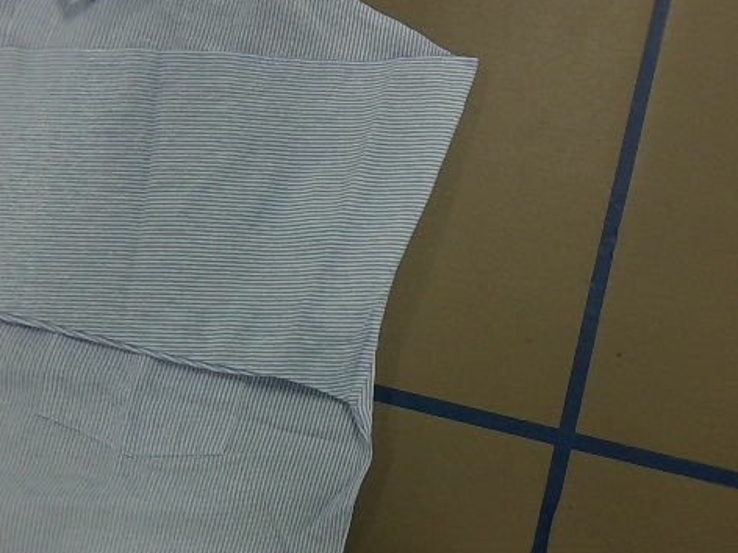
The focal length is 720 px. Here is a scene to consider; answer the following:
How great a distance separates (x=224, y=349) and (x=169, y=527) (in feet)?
0.350

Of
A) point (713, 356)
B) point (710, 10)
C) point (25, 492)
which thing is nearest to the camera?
point (25, 492)

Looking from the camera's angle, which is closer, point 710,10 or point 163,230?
point 163,230

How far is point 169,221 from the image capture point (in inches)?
17.11

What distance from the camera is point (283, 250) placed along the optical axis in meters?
0.437

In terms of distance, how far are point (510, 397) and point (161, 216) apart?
9.28 inches

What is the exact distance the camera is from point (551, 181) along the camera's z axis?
449mm

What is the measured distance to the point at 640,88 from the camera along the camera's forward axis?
1.505ft

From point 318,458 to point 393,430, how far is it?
4.7cm

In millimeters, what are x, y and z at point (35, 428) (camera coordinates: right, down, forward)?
(-193, 88, 414)

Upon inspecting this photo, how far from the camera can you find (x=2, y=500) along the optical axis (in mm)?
408

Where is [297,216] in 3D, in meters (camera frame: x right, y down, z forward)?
(-0.043, -0.037, 0.440)

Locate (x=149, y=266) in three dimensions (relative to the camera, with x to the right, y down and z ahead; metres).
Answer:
(-0.131, -0.006, 0.430)

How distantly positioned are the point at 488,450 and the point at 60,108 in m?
0.331

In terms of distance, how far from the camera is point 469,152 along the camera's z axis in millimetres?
451

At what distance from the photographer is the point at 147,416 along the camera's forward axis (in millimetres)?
417

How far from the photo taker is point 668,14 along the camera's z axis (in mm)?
465

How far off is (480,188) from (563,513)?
20.1 centimetres

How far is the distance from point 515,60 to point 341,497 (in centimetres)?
28.9

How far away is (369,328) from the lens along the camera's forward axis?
0.425m

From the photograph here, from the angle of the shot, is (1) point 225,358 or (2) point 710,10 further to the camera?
(2) point 710,10

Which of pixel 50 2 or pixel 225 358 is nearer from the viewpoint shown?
pixel 225 358

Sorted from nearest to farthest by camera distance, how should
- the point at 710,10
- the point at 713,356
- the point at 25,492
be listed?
1. the point at 25,492
2. the point at 713,356
3. the point at 710,10
